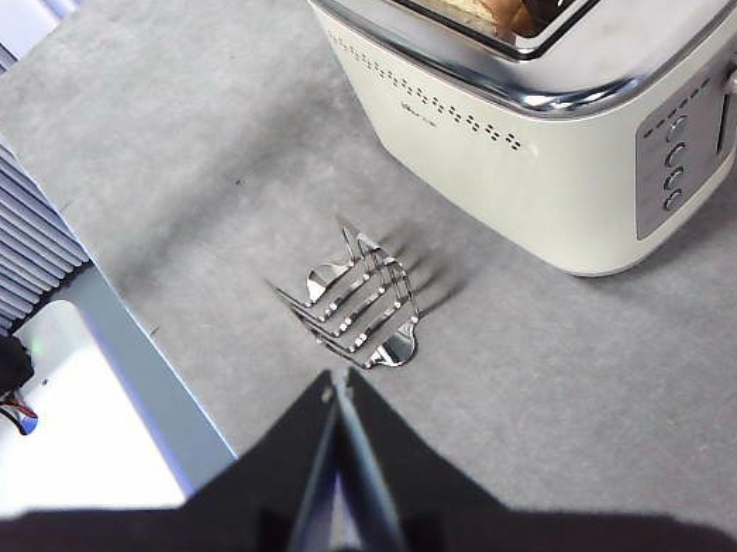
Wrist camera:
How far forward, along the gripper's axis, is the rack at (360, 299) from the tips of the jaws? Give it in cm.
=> Around 33.7 cm forward.
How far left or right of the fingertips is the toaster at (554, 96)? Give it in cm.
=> About 9.5 cm right.
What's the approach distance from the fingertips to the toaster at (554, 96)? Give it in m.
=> Approx. 0.188 m.
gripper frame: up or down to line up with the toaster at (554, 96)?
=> Move up.
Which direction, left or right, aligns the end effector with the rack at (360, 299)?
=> Hmm, right.
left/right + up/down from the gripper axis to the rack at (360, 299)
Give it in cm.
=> Move 1.5 cm right and 12.9 cm down.
